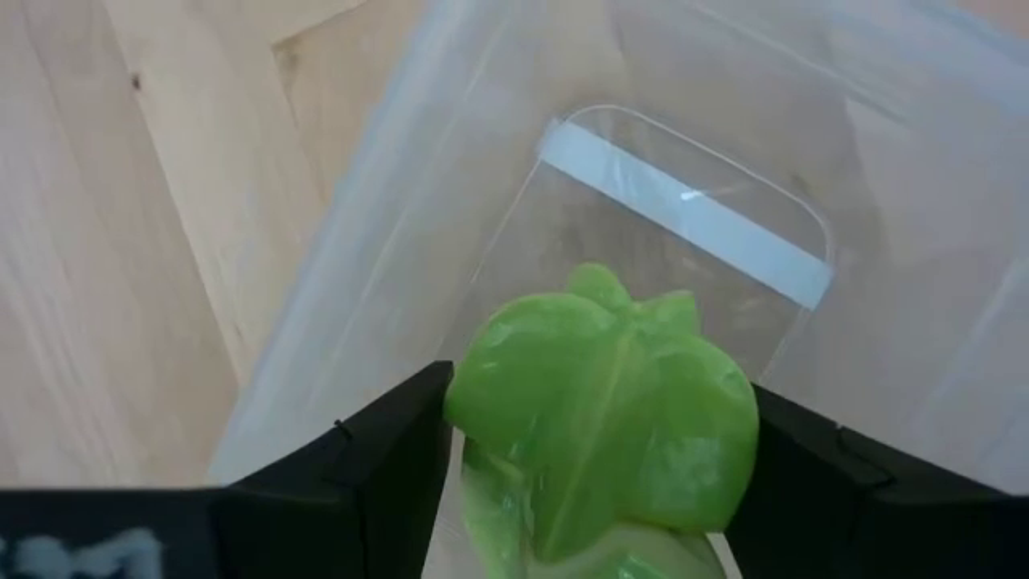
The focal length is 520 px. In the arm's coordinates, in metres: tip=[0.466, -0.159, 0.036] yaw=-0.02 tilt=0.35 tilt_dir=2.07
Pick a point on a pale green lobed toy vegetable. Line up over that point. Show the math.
Pale green lobed toy vegetable: at (603, 427)
Going straight down, the gripper lands at: (566, 381)
Gap right in the image ~ 0.008 m
Gap up in the image ~ 0.000 m
Image right, in the arm's axes = (cos(yaw), sin(yaw)) = (cos(-0.02), sin(-0.02)) = (1.000, -0.020)
Image up, in the arm's axes = (-sin(yaw), cos(yaw)) = (0.020, 1.000)
Move = gap right * image right + gap up * image up = 0.008 * (1.000, -0.020) + 0.000 * (0.020, 1.000) = (0.008, 0.000) m
Goal = tip + move = (0.466, -0.159) + (0.008, 0.000) = (0.474, -0.159) m
Length of the move = sqrt(0.008**2 + 0.000**2) = 0.008 m
Lined up already (within 0.02 m)? 0.008 < 0.02, so yes
